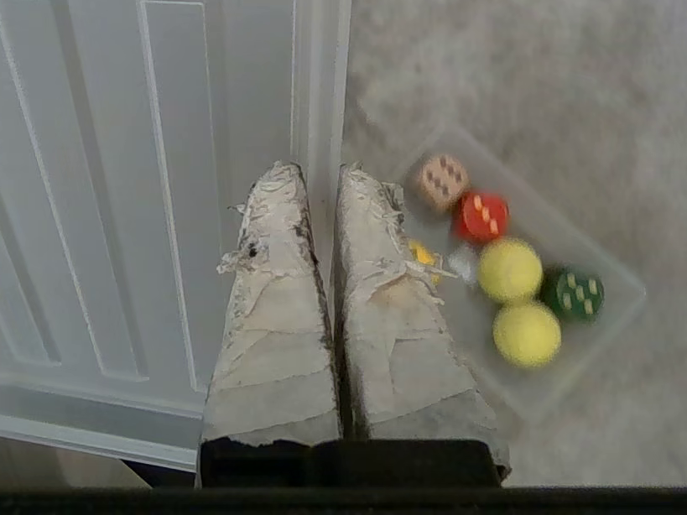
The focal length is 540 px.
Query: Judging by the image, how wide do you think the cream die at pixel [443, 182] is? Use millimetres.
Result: My estimate is 54 mm.
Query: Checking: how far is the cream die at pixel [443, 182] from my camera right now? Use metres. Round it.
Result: Around 0.57 m.
